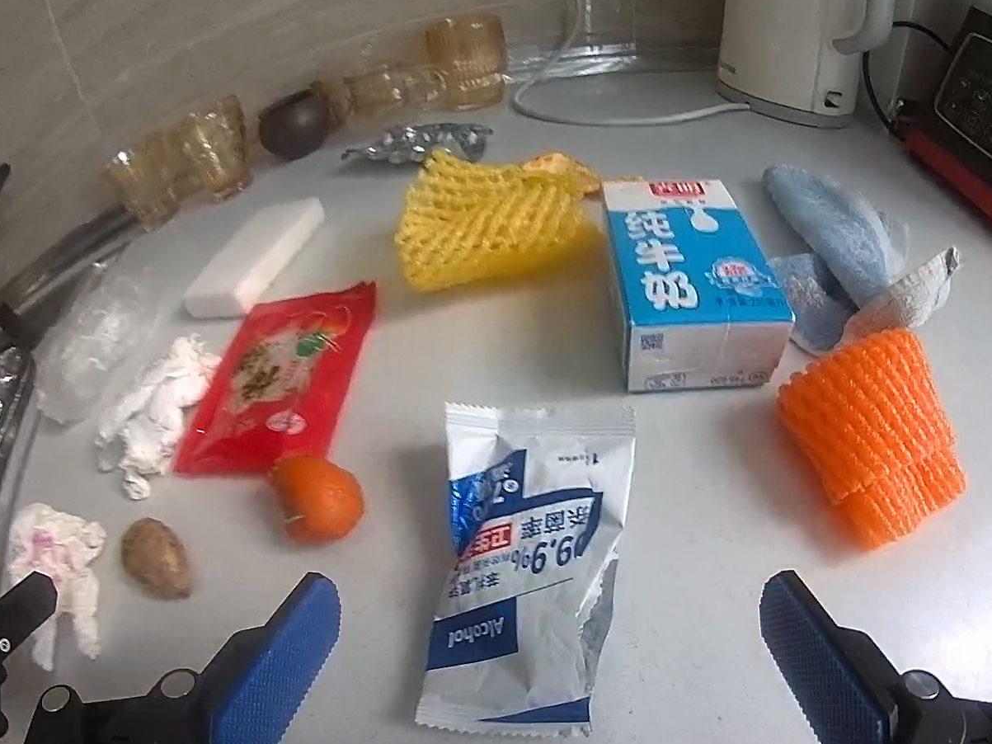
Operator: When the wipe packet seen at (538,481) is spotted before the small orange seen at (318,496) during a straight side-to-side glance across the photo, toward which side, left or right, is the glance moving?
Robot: Left.
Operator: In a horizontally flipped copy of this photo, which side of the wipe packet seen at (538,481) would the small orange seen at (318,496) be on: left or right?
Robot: Right.
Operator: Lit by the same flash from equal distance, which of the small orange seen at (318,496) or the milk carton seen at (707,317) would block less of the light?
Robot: The small orange.
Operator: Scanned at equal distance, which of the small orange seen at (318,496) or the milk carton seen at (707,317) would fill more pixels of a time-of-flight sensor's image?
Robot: The milk carton.
